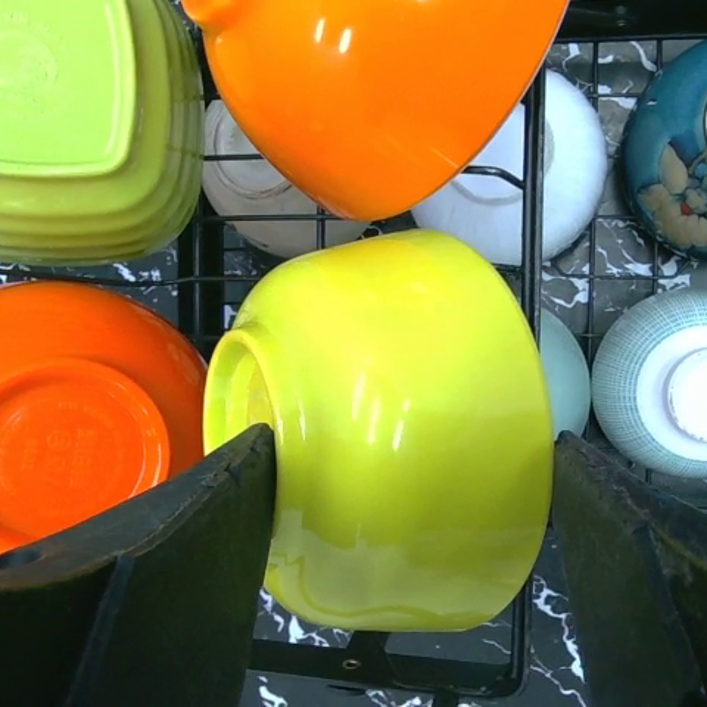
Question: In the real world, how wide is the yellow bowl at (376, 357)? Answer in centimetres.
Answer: around 5.9 centimetres

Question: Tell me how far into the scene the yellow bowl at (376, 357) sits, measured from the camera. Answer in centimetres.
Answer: around 13.3 centimetres

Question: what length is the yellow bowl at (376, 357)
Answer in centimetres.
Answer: around 9.3 centimetres

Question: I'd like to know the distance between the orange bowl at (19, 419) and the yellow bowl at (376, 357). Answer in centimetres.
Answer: around 9.8 centimetres

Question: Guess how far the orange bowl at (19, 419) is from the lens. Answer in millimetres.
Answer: around 161 millimetres

